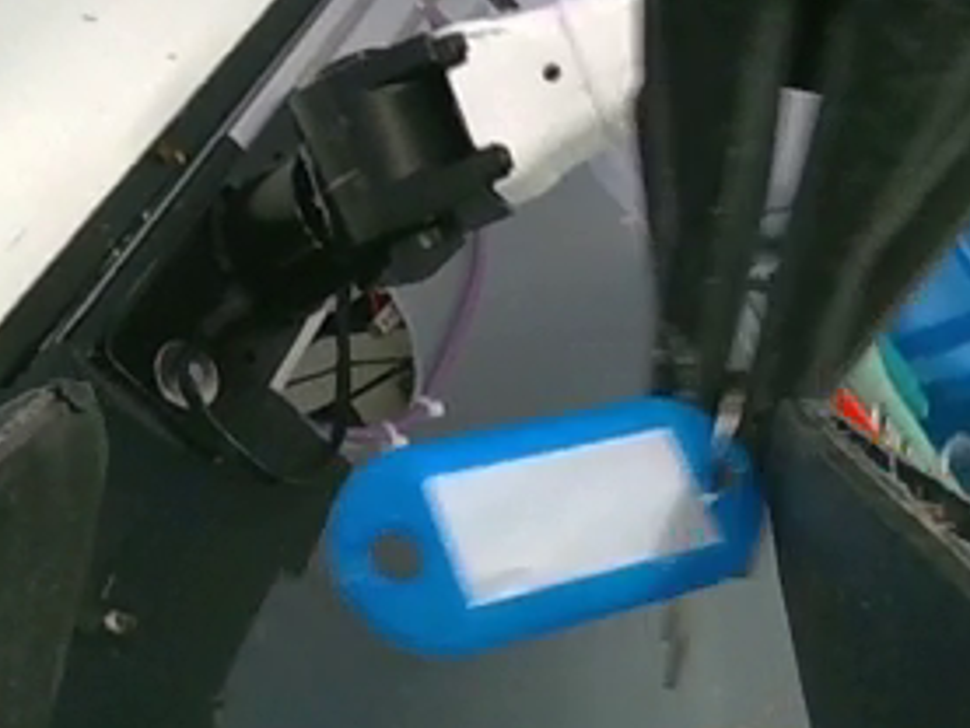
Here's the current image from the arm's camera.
Query: Let's figure out how wide the tag is.
Result: 0.8 in
Query: Need depth of the tag from the camera.
Result: 5.4 in
